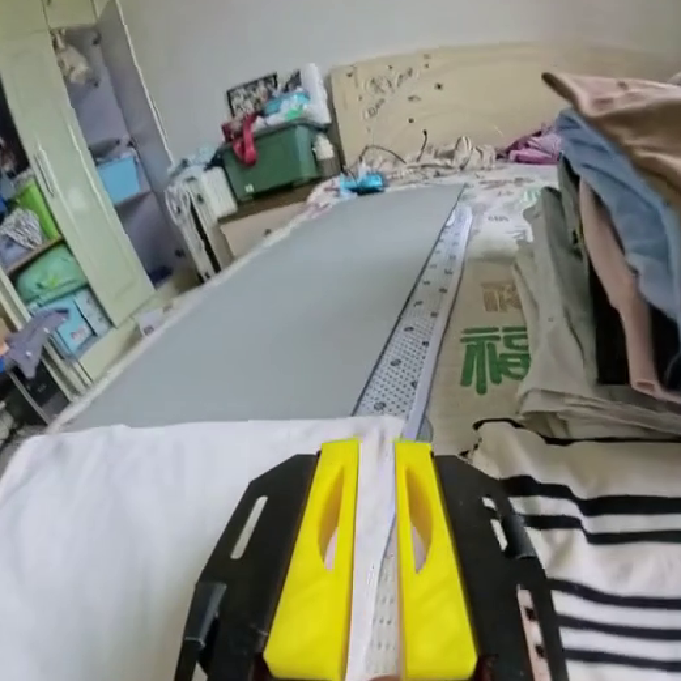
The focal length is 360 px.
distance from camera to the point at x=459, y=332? 0.46 m
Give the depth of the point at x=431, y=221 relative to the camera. 0.96 m
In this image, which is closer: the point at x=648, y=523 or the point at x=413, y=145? the point at x=648, y=523
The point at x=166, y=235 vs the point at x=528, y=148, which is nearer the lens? the point at x=528, y=148
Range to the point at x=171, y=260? 3.35 m
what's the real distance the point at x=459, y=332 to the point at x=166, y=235 3.39 m
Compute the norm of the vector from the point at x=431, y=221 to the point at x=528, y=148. 1.37 m
